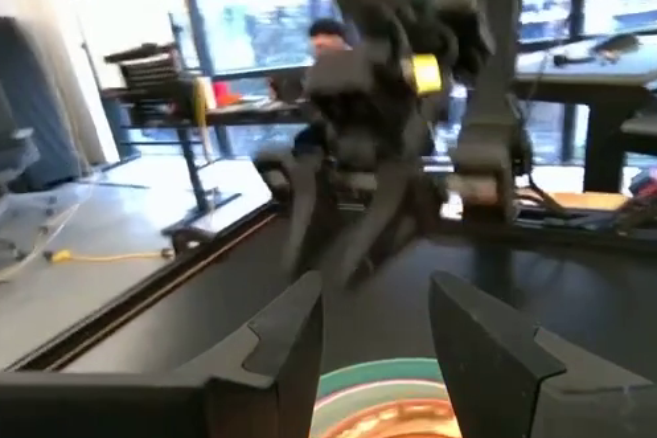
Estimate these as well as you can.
How far are the tips of the gripper jaws from the orange dish at (385, 418)? [cm]
=> ~21 centimetres
